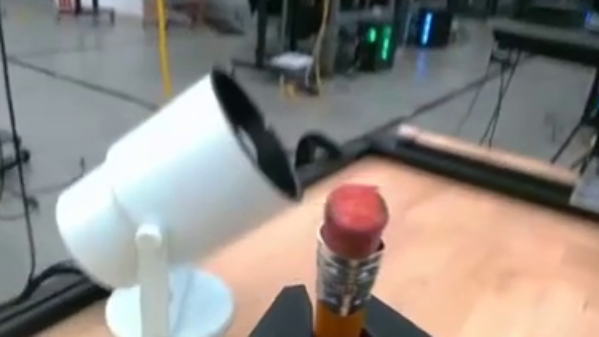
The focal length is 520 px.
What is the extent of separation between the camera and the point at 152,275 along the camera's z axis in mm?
339

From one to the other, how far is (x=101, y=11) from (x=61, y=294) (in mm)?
5907

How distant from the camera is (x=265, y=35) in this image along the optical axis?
4.672 meters

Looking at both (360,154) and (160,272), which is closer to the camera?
(160,272)

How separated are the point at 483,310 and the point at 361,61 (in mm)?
4679

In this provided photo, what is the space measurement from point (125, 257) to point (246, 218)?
8.7 centimetres

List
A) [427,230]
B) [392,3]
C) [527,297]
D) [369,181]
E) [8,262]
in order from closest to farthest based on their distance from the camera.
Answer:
[527,297] < [427,230] < [369,181] < [8,262] < [392,3]

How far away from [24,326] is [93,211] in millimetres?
123

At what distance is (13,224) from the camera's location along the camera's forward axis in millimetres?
2203

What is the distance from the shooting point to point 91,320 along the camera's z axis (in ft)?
1.339

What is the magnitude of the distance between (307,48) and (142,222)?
434.5 cm

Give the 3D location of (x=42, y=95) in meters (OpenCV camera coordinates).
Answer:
(-1.895, -0.539, 3.776)

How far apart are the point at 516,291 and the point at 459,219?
0.476 feet

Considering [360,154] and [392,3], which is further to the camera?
[392,3]

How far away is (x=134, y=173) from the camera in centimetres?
33.0

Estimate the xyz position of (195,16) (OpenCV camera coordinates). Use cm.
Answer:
(-114.4, -164.7, 576.7)

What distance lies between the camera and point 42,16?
5.317 metres

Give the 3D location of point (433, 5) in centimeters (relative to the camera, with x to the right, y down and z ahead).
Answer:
(132.1, -160.4, 533.5)

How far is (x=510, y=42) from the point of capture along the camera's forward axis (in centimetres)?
128.8

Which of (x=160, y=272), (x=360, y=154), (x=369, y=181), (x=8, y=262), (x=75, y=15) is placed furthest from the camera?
(x=75, y=15)

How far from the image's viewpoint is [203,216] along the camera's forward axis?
0.330 meters

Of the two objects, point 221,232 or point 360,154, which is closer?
point 221,232

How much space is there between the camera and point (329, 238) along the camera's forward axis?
0.248 ft
